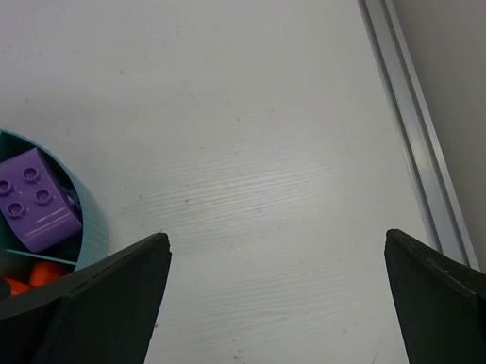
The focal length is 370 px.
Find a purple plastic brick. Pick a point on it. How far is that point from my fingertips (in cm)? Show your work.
Where the fingertips would meet: pixel (276, 239), depth ≈ 14.9 cm
Purple plastic brick: pixel (28, 195), depth ≈ 22.2 cm
Ahead = object depth - fingertip depth = 22.2 - 14.9 = 7.3 cm
Right of the fingertips ≈ -15.2 cm
Down from the fingertips ≈ -1.7 cm
Distance = √(ahead² + right² + down²) = √(7.3² + (-15.2)² + (-1.7)²) = 16.9 cm
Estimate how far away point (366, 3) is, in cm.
47.6
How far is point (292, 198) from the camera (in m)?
0.38
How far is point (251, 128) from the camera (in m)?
0.39
